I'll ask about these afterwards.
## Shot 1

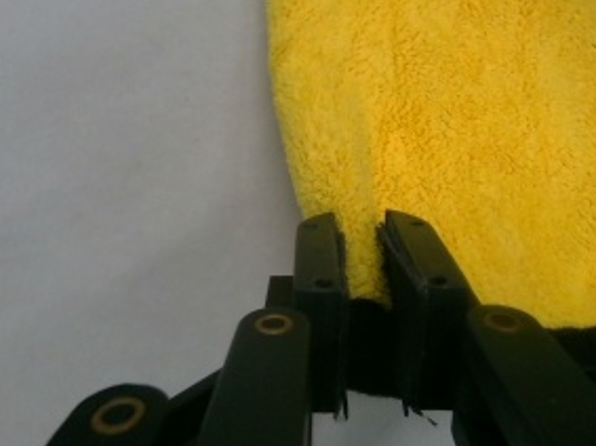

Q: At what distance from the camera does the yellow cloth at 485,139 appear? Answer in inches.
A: Roughly 5.9 inches.
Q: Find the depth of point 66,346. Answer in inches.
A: It's about 4.7 inches away.
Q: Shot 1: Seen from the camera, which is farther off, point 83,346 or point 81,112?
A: Point 81,112, it's more distant.
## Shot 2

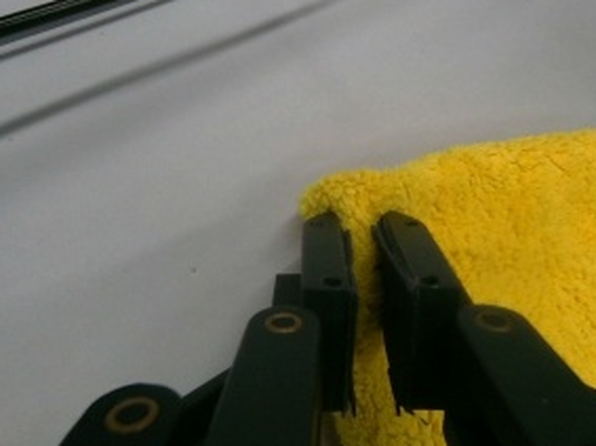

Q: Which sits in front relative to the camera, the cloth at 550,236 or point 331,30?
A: The cloth at 550,236 is closest.
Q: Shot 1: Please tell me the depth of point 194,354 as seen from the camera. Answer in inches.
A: I'd say 4.9 inches.
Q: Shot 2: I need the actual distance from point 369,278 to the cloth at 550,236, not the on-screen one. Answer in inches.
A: About 2.1 inches, straight-line.
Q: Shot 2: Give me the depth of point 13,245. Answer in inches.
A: About 4.0 inches.
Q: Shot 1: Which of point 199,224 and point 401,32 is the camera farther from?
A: Point 401,32 is further.
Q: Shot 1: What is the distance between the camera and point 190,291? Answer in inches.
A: Roughly 5.1 inches from the viewpoint.
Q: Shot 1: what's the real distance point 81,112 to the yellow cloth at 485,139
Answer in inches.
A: Straight line: 5.1 inches.
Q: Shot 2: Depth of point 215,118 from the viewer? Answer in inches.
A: Approximately 5.0 inches.
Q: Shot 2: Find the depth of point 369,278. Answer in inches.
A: Depth: 3.7 inches.
